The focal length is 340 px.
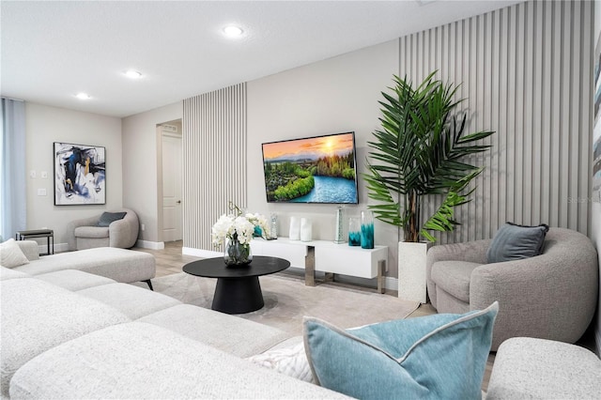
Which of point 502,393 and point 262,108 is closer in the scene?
point 502,393

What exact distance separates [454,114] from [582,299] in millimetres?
1810

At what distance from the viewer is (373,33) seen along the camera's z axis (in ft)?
11.1

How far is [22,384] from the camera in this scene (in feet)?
2.31

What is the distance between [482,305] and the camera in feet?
6.59

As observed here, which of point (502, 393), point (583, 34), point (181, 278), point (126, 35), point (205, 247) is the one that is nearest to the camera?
point (502, 393)

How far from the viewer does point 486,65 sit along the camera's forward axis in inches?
120

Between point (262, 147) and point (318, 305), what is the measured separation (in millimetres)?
2244

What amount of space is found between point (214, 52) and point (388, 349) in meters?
3.81

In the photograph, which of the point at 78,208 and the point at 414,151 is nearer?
the point at 414,151

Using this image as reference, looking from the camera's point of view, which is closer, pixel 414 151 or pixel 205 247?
pixel 414 151

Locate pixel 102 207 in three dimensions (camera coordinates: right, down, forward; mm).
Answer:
(-3828, 155, 6645)

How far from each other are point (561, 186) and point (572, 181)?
8cm

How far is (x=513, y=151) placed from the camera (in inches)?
114

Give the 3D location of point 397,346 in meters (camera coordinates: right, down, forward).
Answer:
(0.19, 0.29, 0.67)

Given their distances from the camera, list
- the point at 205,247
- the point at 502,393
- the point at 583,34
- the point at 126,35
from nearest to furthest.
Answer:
1. the point at 502,393
2. the point at 583,34
3. the point at 126,35
4. the point at 205,247

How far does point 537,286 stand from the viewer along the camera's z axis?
1990mm

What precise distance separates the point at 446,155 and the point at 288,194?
191cm

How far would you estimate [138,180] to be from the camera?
6613mm

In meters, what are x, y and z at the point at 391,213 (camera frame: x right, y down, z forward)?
(0.89, 0.13, 3.38)

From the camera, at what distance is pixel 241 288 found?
2826mm

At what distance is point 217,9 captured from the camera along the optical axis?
9.54ft

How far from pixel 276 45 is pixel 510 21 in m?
2.16
